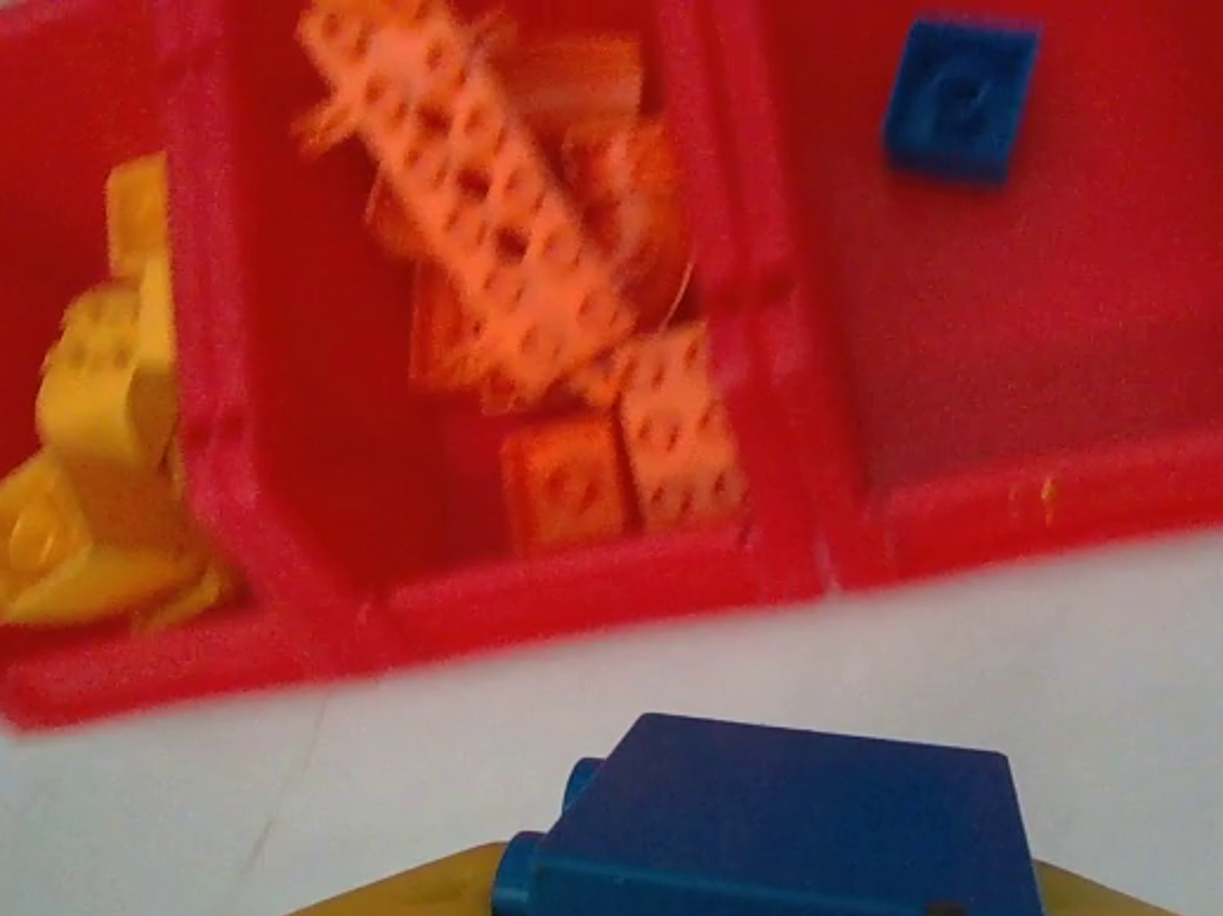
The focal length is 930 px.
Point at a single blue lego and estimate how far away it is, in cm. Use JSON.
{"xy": [957, 97], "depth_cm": 22.9}
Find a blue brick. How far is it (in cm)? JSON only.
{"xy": [780, 907], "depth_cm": 6.4}
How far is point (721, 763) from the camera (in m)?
0.085
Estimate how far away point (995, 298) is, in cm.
23.8
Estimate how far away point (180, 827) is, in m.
0.286
